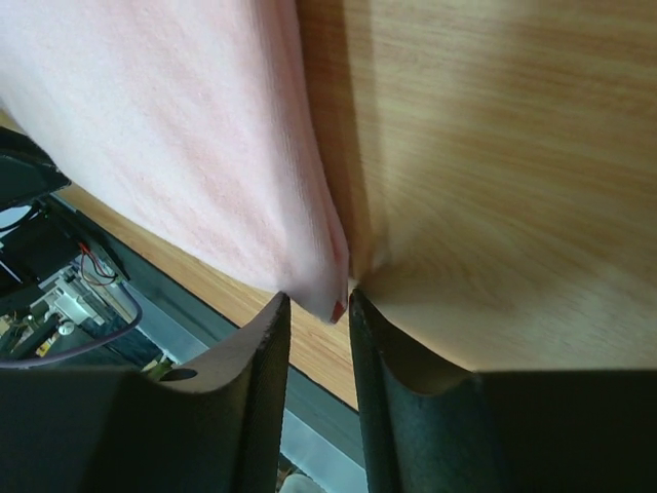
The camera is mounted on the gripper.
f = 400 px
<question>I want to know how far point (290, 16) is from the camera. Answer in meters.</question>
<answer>Around 0.076 meters.</answer>
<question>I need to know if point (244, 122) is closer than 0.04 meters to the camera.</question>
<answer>No.</answer>
